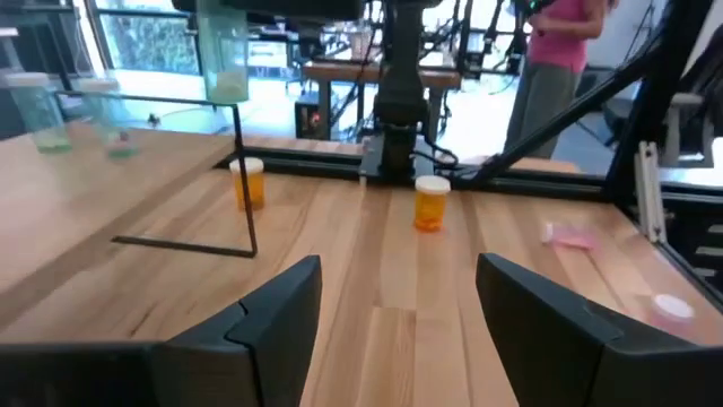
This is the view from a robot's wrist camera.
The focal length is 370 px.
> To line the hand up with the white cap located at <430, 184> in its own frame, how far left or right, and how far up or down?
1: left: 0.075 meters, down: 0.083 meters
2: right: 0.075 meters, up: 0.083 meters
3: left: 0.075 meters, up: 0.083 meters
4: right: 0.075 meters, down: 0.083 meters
4: right: 0.075 meters, down: 0.083 meters
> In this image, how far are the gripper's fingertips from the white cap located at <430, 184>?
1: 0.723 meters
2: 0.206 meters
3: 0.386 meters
3: 0.386 meters
